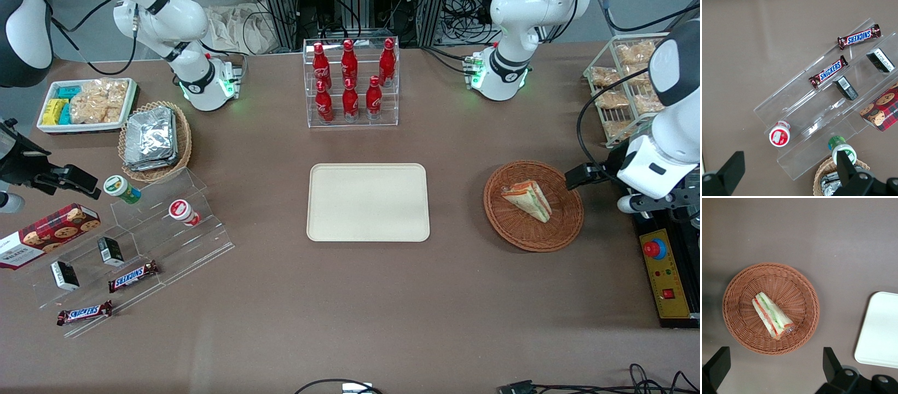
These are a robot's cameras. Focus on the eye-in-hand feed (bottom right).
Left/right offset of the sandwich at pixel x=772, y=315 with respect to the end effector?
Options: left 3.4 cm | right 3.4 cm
left 3.4 cm
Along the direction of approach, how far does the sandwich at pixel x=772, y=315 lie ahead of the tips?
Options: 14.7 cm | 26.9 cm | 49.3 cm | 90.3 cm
26.9 cm
